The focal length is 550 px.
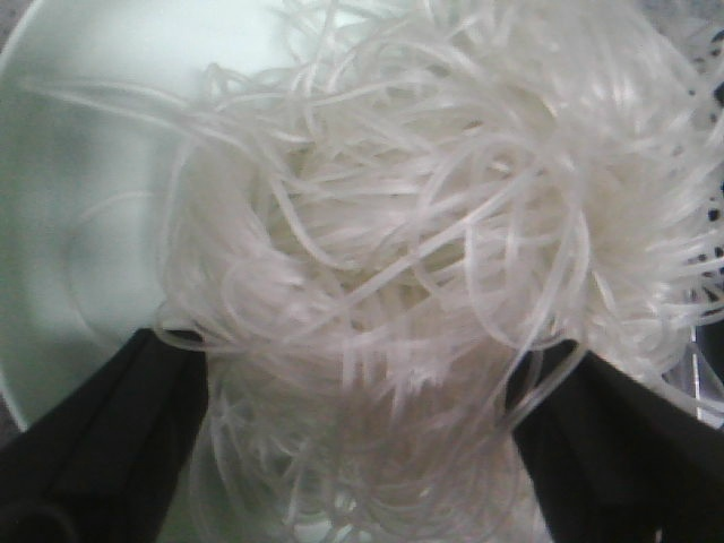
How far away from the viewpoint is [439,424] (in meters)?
0.105

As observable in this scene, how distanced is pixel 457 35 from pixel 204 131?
6.4cm

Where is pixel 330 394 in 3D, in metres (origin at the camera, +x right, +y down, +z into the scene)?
(-0.006, 0.028, 0.106)

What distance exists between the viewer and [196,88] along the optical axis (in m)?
0.138

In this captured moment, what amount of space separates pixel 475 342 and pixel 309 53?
8.9 centimetres

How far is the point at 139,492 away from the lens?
3.05 inches

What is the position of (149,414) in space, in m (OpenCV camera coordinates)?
(-0.031, 0.025, 0.082)

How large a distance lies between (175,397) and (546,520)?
6.3cm

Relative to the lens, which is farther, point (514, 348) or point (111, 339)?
point (111, 339)

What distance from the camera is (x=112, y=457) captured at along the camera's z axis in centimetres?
7.4

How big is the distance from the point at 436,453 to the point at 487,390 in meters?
0.015

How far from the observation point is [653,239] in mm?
128

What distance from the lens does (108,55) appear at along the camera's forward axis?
0.424 ft

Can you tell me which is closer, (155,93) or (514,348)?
(514,348)

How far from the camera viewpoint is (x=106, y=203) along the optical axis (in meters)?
0.128

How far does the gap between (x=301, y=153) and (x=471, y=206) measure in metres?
0.039

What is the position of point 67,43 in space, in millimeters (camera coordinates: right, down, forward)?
(-63, -44, 120)

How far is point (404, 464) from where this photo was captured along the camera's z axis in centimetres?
10.7

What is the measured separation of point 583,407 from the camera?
0.088 m

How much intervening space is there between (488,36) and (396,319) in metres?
0.072

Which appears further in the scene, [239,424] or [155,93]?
[155,93]
